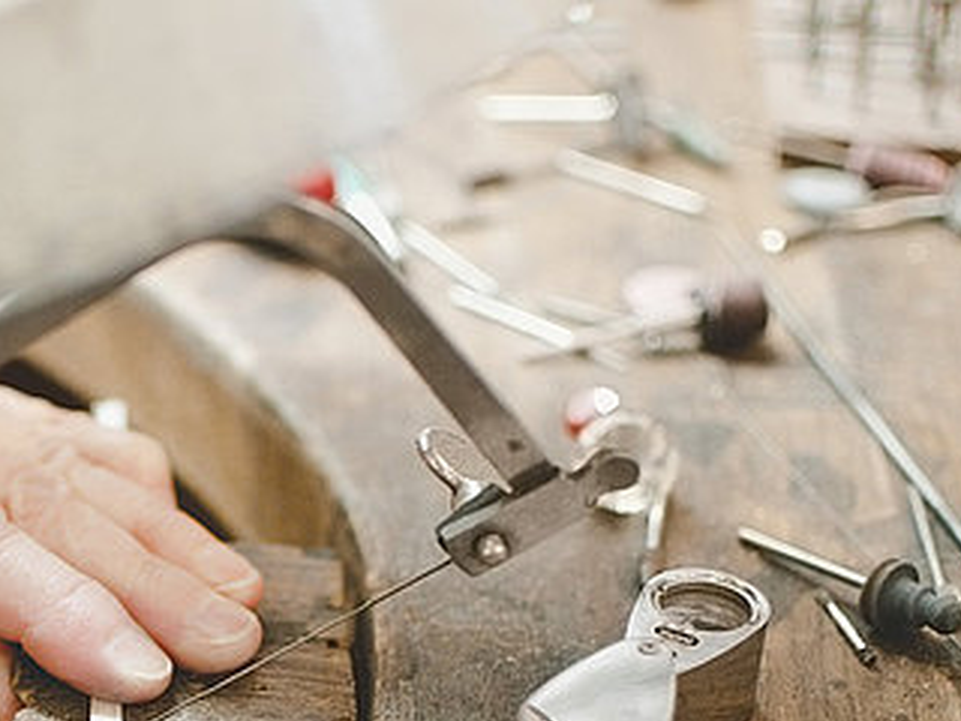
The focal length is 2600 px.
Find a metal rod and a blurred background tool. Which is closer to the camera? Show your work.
Metal rod: at (632, 181), depth ≈ 64.2 cm
Blurred background tool: at (875, 590), depth ≈ 47.7 cm
Comparison: 47.7 < 64.2
Closer to the camera: blurred background tool
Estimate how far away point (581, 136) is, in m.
0.67
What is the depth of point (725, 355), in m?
0.57
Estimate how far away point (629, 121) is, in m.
0.66
